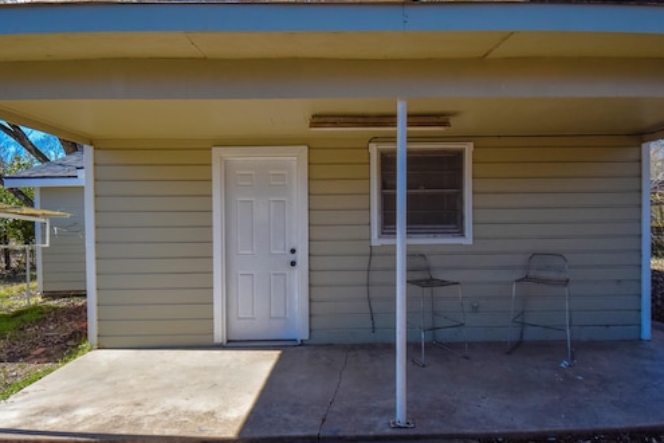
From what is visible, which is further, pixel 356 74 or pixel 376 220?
pixel 376 220

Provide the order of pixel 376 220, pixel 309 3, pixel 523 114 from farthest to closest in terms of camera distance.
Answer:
1. pixel 376 220
2. pixel 523 114
3. pixel 309 3

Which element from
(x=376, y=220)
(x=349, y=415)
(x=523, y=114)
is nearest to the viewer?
(x=349, y=415)

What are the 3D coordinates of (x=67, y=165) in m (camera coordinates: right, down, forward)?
(-5.10, -1.07, 8.31)

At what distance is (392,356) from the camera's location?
392cm

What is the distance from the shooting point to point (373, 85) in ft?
8.51

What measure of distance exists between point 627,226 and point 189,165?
4507 mm

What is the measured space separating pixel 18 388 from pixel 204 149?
255cm

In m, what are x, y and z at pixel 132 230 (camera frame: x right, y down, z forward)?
(-2.01, 0.09, 4.32)

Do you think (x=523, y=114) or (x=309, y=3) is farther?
(x=523, y=114)

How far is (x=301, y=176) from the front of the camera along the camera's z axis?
4268 mm

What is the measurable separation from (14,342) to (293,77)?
4.64 m

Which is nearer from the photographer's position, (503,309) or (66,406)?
(66,406)

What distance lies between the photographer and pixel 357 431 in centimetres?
256

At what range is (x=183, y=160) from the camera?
4316 mm

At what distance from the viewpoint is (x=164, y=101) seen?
291 cm

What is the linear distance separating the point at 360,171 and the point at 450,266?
1.33 meters

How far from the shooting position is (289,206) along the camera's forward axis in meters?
4.34

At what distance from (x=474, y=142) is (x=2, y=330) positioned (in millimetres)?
6049

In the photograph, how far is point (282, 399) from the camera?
119 inches

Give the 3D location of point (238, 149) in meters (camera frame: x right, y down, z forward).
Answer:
(-0.94, -0.72, 4.29)

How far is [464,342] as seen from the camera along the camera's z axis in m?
4.27

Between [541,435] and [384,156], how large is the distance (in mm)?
2750
